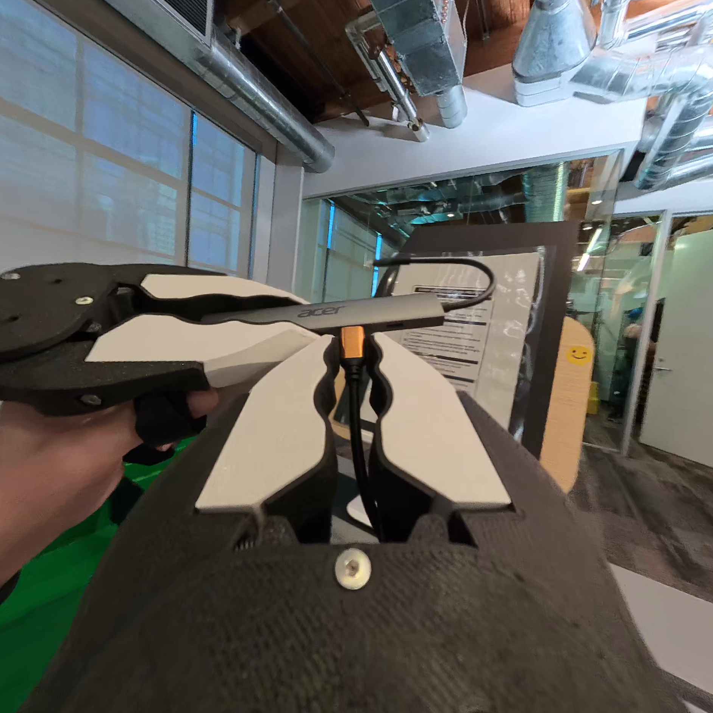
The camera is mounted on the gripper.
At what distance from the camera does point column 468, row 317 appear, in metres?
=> 0.4 m from the camera.
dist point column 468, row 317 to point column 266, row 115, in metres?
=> It's about 3.1 m.
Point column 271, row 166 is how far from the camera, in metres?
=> The camera is 3.5 m from point column 271, row 166.
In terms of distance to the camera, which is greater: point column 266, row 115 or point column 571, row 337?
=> I think point column 266, row 115.
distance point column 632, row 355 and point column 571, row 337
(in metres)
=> Around 4.5 m.
